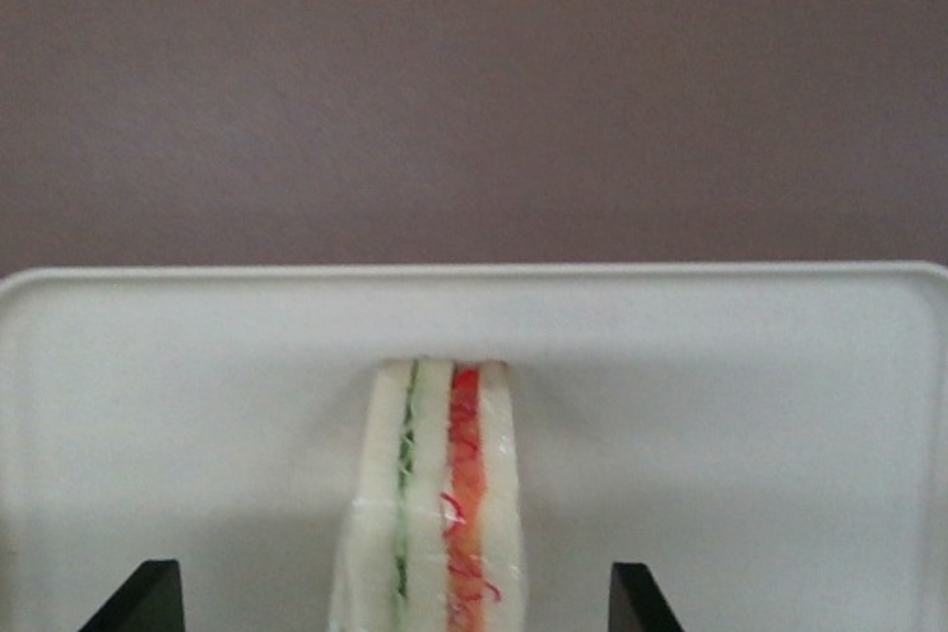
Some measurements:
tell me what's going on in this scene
a wrapped sandwich with green and red-orange fillings sits in a pale, shallow tray. the tray is against a plain brownish surface, and two dark gripper fingertips poke in at the bottom of the view.
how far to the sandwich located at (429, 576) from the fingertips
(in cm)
4.2
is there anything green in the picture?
yes, there's a thin strip of green in the filling.
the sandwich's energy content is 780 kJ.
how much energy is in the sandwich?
the sandwich has 780 kJ of energy.
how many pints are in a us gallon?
there are 8 pints in a us gallon.
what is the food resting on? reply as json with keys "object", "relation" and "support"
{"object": "sandwich", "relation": "on", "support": "tray"}
